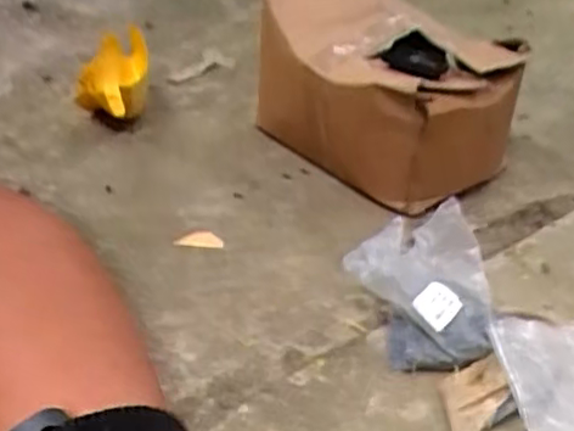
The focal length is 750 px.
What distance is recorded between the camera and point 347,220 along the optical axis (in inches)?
47.63

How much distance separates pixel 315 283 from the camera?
1.076 meters

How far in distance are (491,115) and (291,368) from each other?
544mm

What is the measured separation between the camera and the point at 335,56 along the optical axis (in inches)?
51.21

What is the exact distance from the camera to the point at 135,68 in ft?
5.493

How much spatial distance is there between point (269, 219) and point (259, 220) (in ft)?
0.053

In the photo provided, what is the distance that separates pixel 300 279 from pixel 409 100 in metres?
0.315

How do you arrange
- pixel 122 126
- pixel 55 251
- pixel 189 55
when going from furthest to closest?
pixel 189 55 → pixel 122 126 → pixel 55 251

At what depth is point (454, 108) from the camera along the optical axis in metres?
1.140

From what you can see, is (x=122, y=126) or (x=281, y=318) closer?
(x=281, y=318)

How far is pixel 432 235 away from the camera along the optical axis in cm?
100.0

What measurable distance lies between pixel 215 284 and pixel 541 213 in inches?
21.53

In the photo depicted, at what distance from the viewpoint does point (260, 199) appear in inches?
50.41

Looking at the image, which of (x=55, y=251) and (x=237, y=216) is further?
(x=237, y=216)

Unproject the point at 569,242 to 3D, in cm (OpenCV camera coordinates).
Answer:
(44.6, 4.3, 115.7)

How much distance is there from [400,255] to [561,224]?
1.180ft

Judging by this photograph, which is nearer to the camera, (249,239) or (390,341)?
(390,341)

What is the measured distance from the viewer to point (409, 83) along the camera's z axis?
115.8 cm

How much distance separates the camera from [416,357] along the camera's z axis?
92.1 centimetres

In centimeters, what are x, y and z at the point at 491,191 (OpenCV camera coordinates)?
(34.6, -4.0, 124.7)

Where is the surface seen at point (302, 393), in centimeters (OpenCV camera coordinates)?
(1.8, 21.6, 90.2)

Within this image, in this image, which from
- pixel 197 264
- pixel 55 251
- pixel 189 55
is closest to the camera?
pixel 55 251

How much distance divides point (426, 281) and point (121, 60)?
101.6 cm
